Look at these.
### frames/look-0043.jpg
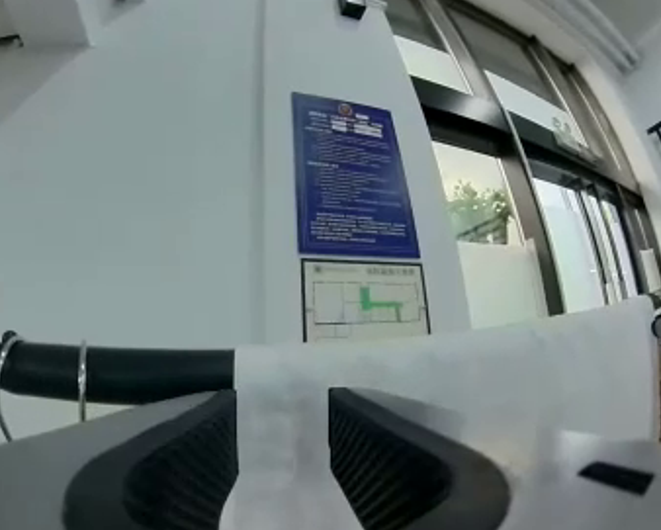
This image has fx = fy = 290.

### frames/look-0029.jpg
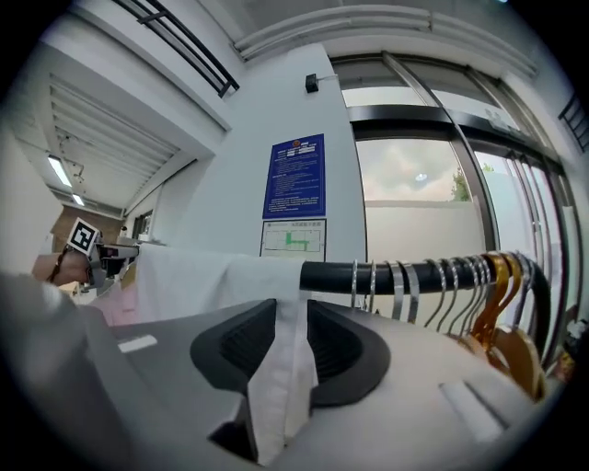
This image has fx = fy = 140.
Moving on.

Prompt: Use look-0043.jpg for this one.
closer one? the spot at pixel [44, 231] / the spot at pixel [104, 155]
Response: The spot at pixel [44, 231]

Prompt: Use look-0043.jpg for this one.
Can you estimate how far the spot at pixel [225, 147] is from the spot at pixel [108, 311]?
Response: 428 mm

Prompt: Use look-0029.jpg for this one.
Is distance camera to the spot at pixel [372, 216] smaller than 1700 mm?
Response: Yes

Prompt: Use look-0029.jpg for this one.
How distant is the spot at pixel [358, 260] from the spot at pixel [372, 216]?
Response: 433 mm

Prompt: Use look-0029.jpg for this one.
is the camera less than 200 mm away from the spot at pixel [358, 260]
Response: No

